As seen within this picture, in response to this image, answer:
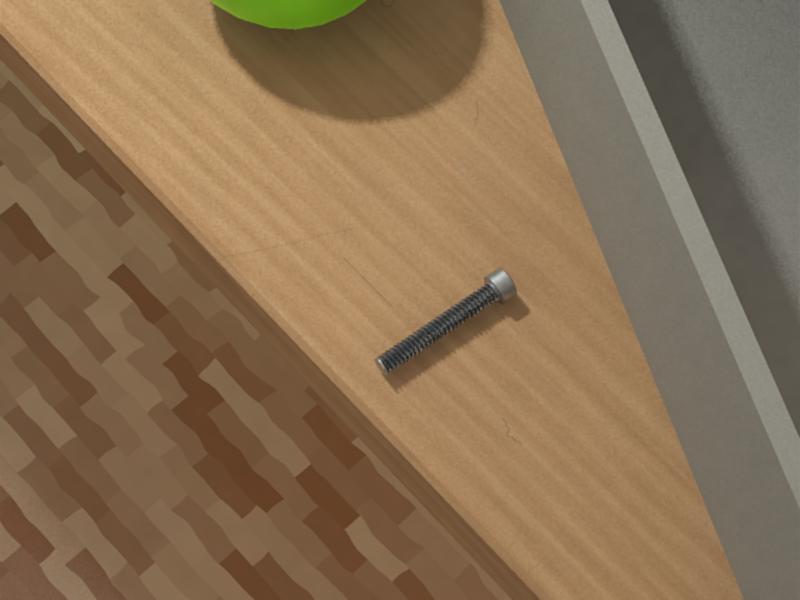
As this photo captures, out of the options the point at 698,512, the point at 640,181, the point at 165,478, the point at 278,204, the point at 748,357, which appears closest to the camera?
the point at 748,357

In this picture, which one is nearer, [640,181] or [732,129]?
[640,181]

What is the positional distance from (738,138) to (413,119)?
0.309ft

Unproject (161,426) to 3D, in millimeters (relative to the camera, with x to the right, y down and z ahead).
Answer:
(-166, 88, 1219)

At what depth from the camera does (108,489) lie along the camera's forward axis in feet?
3.939

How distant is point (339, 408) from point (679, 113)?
13.1cm

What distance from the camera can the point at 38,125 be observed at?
1.318m

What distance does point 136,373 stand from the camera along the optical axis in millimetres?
1235

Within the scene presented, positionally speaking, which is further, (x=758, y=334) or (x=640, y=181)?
(x=758, y=334)

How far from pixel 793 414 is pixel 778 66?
4.29 inches

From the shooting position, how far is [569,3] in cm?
45.1

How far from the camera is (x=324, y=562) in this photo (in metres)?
1.178

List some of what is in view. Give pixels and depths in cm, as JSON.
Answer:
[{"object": "bolt", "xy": [449, 320], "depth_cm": 47.8}]

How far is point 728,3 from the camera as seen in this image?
524 millimetres

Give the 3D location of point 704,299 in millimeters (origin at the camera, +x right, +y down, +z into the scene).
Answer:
(71, 0, 410)

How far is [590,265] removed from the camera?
49.2 cm

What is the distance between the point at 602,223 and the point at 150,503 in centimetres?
76.5

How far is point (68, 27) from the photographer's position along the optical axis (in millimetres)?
526
